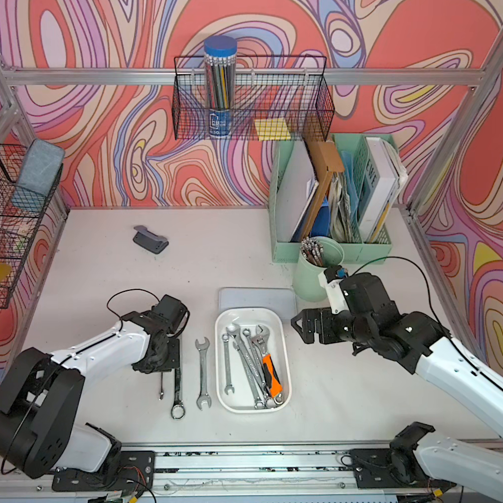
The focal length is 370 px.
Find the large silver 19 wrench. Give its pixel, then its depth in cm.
(234, 331), 93.5 cm
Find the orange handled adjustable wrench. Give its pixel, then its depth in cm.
(276, 395), 82.0 cm
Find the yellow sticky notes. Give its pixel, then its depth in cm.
(276, 128), 92.7 cm
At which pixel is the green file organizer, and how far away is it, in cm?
(348, 189), 95.3 cm
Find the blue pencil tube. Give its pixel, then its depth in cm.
(220, 84), 77.0 cm
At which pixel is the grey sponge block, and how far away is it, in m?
(43, 161), 0.823 m
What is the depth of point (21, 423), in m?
0.442
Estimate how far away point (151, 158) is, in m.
1.117
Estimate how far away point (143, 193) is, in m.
1.220
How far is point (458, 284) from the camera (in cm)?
105.3
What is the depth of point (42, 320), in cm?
100.1
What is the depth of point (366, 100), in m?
0.989
